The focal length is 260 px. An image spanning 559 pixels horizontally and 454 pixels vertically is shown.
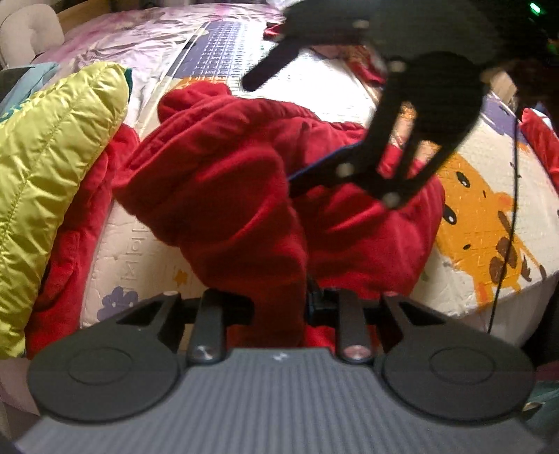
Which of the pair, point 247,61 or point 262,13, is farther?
point 262,13

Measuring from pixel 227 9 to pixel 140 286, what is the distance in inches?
49.36

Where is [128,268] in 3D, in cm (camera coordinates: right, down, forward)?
(-13.6, 4.7, 20.1)

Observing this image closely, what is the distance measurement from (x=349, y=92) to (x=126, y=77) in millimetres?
395

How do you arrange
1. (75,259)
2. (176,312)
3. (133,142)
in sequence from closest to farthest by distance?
1. (176,312)
2. (75,259)
3. (133,142)

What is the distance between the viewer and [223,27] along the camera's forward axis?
614 millimetres

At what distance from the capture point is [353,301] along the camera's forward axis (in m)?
0.09

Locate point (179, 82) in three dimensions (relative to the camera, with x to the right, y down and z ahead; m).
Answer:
(-0.182, -0.243, 0.401)

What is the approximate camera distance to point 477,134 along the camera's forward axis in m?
0.47

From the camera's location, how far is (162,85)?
39.5 cm

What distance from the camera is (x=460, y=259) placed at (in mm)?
256

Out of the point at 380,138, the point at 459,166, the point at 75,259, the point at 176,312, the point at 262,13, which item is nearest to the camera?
the point at 176,312

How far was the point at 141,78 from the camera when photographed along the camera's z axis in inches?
18.01

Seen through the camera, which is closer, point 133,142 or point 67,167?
point 67,167

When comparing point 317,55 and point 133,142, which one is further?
point 317,55

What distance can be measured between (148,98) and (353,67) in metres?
0.45

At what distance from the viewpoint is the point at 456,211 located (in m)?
0.30

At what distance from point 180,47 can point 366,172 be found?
2.055ft

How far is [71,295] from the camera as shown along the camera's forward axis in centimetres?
16.2

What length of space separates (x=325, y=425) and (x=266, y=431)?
0.46 inches

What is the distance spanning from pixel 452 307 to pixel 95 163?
1.279 feet

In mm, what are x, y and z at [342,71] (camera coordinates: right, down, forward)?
(142, -332, 514)

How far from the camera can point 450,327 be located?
0.06 m
